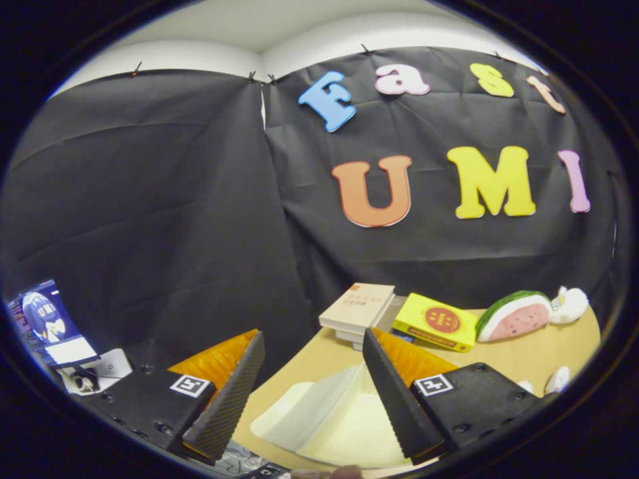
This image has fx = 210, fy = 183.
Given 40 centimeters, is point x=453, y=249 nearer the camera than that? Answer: no
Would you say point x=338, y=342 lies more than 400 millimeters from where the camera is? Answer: yes
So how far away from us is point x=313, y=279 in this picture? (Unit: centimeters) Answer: 102.0 centimeters
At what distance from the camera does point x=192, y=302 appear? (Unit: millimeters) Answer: 677 millimeters
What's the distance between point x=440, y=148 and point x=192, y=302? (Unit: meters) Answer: 1.171 meters
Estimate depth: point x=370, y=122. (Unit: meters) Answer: 0.771 meters
